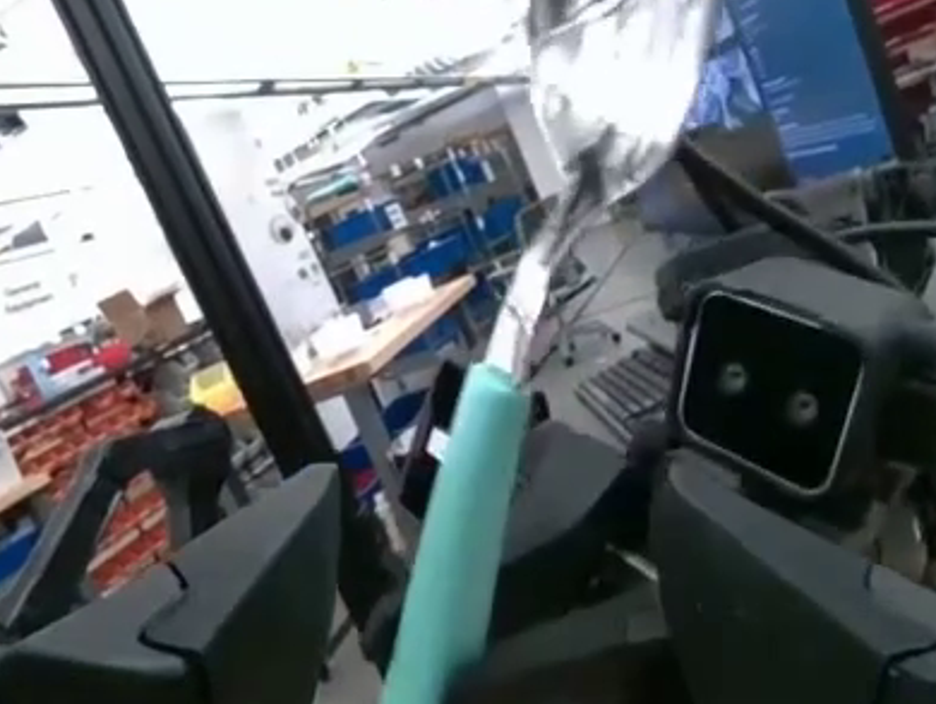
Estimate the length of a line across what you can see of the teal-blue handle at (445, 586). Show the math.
Actual size ≈ 1.3 cm
Endpoints: (411, 577), (492, 599)
Size in pixels = √((492 - 411)² + (599 - 577)²) = 84 px
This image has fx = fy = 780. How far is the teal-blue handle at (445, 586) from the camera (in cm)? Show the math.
Depth = focal length × actual size / size in pixels = 780 × 1.3 / 84 = 12.1 cm
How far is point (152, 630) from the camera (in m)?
0.062
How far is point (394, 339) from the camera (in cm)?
247.2
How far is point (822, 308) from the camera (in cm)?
17.7
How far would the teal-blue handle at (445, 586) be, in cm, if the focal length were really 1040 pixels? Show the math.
Depth = focal length × actual size / size in pixels = 1040 × 1.3 / 84 = 16.1 cm
